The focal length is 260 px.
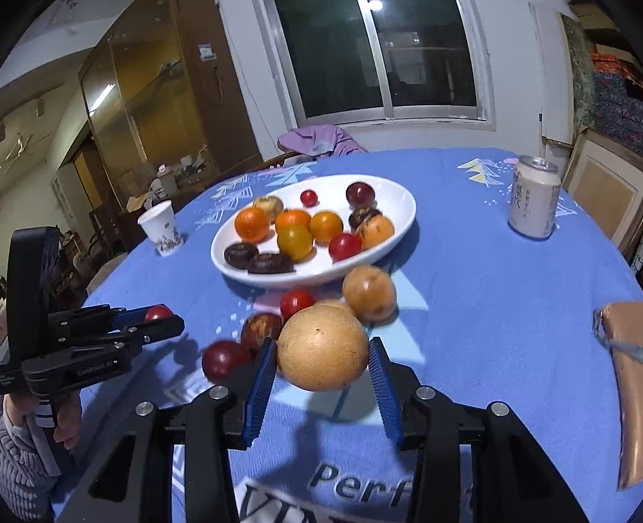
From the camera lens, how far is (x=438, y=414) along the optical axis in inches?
2.42

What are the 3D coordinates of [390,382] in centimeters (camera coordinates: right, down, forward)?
(2.4, 4.2, 8.1)

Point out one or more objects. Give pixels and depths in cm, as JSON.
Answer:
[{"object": "white oval plate", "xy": [400, 201], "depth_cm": 31.0}, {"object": "drink can", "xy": [534, 198], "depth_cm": 20.8}, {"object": "round tan fruit", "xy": [322, 349], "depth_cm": 10.8}, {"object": "paper cup", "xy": [160, 229], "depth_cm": 38.5}]

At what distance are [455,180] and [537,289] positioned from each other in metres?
0.27

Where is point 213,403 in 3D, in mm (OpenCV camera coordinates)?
(-34, 44, 67)

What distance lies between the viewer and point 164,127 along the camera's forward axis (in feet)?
3.84

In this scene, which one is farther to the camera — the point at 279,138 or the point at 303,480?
the point at 279,138

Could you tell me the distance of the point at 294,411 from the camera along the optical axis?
15.4 centimetres

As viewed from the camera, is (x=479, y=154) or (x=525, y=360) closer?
(x=525, y=360)

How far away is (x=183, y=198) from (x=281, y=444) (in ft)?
4.36

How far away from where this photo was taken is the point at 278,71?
47.60 inches

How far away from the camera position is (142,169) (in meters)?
1.43

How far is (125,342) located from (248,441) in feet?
0.44

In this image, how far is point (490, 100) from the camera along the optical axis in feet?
3.06

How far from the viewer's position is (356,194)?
334mm

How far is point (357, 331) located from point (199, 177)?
1.43 metres

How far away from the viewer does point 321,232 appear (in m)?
0.28

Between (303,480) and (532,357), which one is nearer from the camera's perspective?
(303,480)
